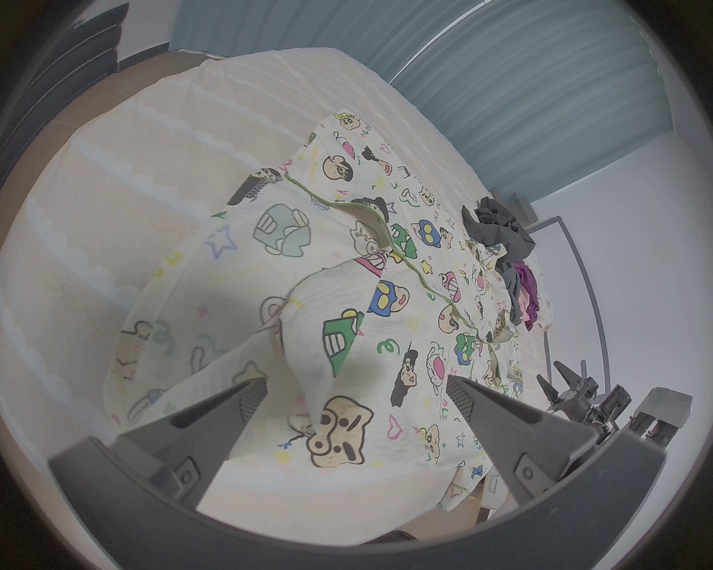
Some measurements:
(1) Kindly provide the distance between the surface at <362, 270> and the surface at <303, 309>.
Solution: 6.0 cm
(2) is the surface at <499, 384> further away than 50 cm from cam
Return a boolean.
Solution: false
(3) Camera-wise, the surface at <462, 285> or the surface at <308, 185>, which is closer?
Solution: That's the surface at <308, 185>.
